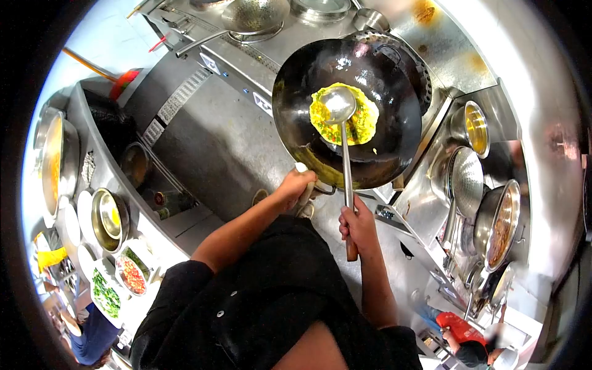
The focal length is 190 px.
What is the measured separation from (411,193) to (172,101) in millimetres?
1840

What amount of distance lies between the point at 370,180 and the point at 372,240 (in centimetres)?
23.8

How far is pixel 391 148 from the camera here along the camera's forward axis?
0.593 m

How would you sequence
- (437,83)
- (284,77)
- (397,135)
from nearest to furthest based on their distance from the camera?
(284,77)
(397,135)
(437,83)

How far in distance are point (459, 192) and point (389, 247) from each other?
110.3 centimetres

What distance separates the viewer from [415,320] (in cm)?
185.2

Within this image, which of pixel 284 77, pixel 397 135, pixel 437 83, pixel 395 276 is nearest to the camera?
pixel 284 77

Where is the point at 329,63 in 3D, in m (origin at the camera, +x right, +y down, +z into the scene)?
(0.063, -0.438, 0.506)

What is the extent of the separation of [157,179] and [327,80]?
1232mm

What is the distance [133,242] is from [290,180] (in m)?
0.737

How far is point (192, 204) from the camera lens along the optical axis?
3.503 feet

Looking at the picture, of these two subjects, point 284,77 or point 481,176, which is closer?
point 284,77

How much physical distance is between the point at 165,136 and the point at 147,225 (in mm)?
1042

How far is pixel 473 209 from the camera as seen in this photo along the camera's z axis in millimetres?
628

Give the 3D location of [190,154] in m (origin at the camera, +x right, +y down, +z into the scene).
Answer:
(-0.950, -0.340, 1.253)

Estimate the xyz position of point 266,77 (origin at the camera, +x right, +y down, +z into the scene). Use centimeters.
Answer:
(-17.0, -46.0, 60.7)

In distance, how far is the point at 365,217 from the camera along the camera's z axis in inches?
15.69

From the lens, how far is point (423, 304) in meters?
1.774

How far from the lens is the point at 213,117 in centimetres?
128.4

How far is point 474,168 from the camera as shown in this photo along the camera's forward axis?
2.075ft

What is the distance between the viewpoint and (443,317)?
1367 millimetres

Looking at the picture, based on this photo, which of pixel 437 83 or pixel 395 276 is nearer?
pixel 437 83

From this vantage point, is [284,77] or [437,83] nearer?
[284,77]
